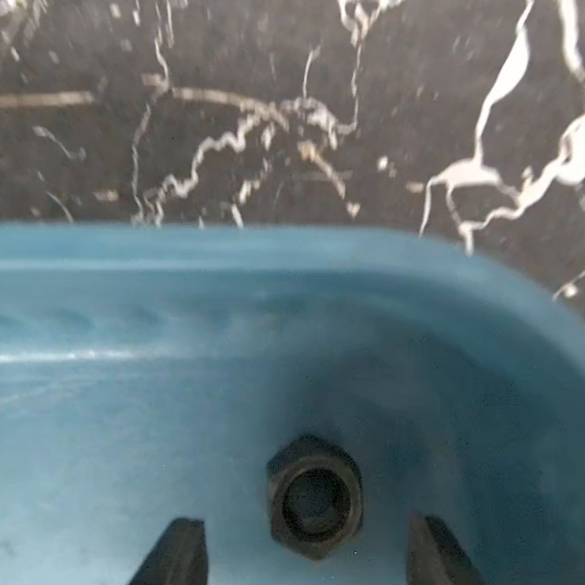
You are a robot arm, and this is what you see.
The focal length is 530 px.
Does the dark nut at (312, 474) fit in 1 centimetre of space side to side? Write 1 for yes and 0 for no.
0

